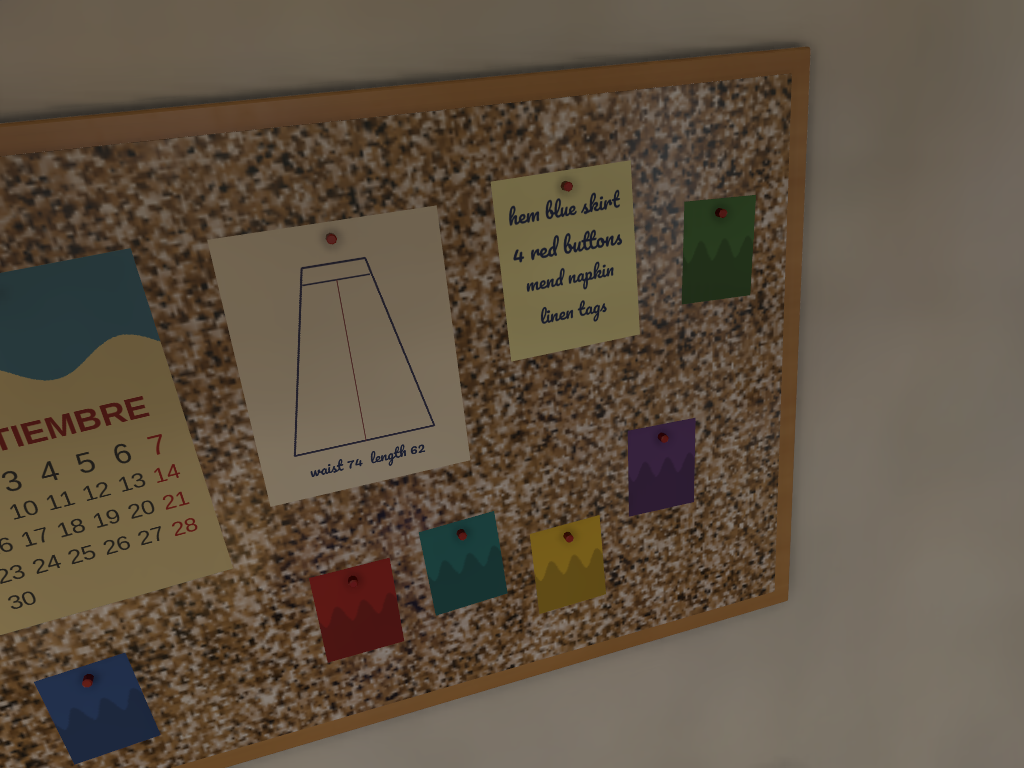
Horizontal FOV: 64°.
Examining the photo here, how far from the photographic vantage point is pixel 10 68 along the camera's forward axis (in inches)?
20.95

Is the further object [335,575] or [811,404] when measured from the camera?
[811,404]

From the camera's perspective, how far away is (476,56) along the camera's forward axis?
2.032 feet

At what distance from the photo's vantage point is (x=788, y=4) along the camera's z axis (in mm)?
683

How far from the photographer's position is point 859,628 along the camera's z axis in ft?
3.137

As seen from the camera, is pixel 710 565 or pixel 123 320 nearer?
pixel 123 320

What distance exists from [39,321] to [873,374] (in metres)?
0.752

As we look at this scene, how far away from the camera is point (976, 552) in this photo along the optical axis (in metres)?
0.977

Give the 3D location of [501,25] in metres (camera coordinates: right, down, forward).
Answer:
(-0.008, -0.271, 0.618)

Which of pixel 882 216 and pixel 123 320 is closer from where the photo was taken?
pixel 123 320

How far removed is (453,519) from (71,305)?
0.346 metres

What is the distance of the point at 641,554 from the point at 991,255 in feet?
1.552

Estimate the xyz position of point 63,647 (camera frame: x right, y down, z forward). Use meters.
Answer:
(-0.358, 0.210, 0.651)

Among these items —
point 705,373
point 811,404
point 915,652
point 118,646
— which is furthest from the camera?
point 915,652

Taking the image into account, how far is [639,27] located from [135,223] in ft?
1.348

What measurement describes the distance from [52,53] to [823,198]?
24.80 inches

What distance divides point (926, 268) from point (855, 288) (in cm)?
8.4

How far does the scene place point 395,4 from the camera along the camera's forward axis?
23.25 inches

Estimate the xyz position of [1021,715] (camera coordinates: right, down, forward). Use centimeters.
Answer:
(69.4, 45.2, 111.2)

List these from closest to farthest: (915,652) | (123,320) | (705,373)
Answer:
1. (123,320)
2. (705,373)
3. (915,652)

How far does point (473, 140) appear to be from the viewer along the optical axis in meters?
0.623

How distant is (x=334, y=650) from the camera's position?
2.390 ft

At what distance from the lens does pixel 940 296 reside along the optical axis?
83.4 cm
